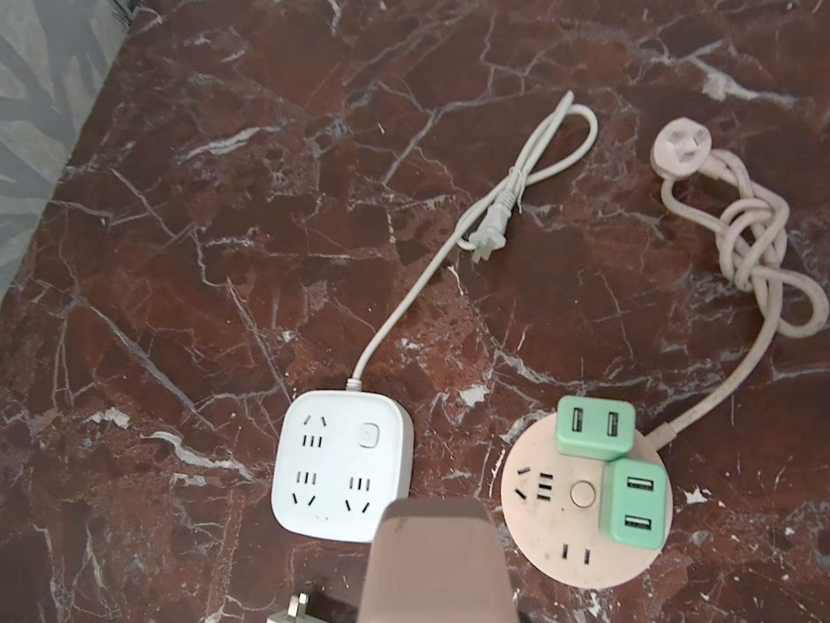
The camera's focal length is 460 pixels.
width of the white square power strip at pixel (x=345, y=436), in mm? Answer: 102 mm
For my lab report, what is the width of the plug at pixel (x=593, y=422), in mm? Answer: 40 mm
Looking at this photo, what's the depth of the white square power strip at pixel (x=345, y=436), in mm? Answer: 332 mm
